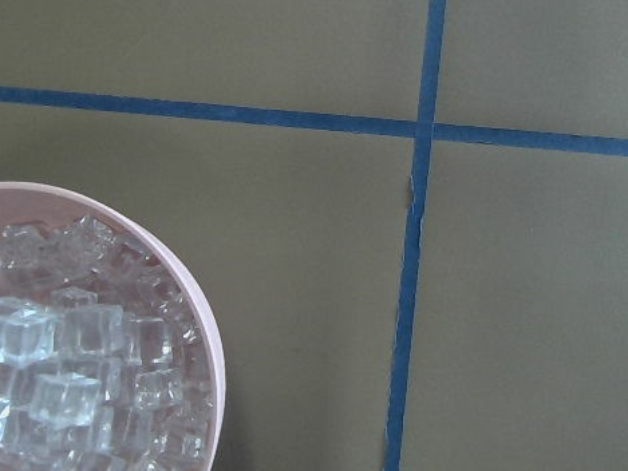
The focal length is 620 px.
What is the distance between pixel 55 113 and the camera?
400 millimetres

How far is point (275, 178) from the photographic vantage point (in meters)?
0.381

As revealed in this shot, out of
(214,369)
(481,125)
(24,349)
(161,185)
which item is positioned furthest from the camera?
(161,185)

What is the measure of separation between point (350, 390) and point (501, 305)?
10.3 cm

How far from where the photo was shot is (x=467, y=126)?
364mm

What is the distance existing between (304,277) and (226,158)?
0.288 feet

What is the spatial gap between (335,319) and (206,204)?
0.106m

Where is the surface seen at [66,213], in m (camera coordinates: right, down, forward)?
(-0.132, -0.012, 0.339)

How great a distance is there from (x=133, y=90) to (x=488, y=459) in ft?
1.021

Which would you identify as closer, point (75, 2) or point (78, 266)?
point (78, 266)

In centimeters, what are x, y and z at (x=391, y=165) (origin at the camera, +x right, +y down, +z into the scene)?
(4.7, -4.3, 37.1)

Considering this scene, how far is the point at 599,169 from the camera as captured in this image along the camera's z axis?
35.4 cm

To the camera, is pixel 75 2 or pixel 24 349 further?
pixel 75 2

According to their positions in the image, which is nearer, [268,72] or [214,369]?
[214,369]

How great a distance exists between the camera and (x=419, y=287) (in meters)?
0.369

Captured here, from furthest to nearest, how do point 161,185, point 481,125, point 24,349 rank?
point 161,185 → point 481,125 → point 24,349

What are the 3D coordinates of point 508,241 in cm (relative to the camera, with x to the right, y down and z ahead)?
(11.5, 0.4, 36.1)

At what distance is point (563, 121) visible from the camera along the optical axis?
356 mm

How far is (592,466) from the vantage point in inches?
14.00

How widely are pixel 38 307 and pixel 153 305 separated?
61 mm

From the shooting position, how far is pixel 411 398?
0.370m

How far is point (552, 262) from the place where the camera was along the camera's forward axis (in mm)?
358

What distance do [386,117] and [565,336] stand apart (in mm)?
168
